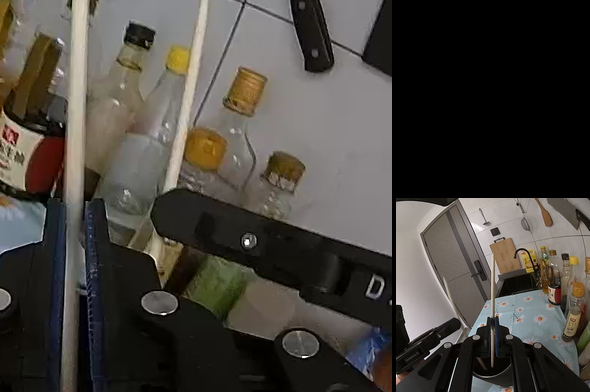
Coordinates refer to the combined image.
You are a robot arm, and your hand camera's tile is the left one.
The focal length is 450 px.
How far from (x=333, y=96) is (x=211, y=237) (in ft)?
0.95

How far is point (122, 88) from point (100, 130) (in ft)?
0.17

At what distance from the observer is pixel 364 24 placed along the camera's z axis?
375 millimetres

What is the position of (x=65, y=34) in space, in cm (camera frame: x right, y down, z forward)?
(-14.4, -18.0, 47.1)

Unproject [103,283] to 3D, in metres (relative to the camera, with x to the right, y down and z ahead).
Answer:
(-0.018, 0.018, 0.089)

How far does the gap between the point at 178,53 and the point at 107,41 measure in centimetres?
16.3

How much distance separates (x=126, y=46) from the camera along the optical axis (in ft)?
1.49

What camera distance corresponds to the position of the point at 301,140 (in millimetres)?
426

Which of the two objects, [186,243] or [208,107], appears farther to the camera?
[208,107]

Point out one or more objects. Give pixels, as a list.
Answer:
- white chopstick (76, 79)

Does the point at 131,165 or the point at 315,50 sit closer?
the point at 315,50

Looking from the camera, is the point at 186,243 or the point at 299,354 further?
the point at 186,243

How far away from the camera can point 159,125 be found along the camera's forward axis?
446 mm

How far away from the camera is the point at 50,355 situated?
0.07 meters

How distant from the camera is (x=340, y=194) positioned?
41.2cm

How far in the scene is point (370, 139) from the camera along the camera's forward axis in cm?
39.0

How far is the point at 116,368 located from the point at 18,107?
464mm

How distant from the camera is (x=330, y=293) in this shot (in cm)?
12.5
